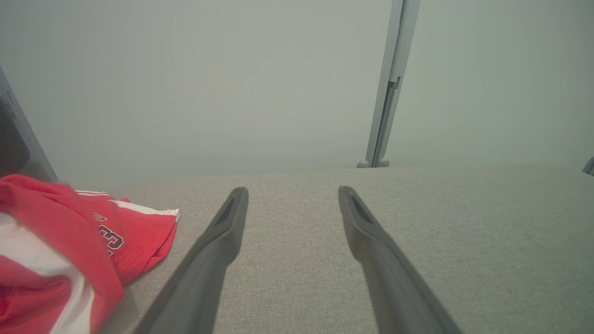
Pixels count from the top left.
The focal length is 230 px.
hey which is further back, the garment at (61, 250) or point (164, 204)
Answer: Point (164, 204).
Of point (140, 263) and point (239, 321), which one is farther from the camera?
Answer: Point (140, 263).
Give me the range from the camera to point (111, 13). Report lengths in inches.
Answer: 19.3 inches.
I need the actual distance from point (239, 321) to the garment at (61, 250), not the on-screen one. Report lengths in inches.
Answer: 6.1 inches.
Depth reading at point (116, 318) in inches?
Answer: 7.9 inches.
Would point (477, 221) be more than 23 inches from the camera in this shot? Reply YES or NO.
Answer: NO.
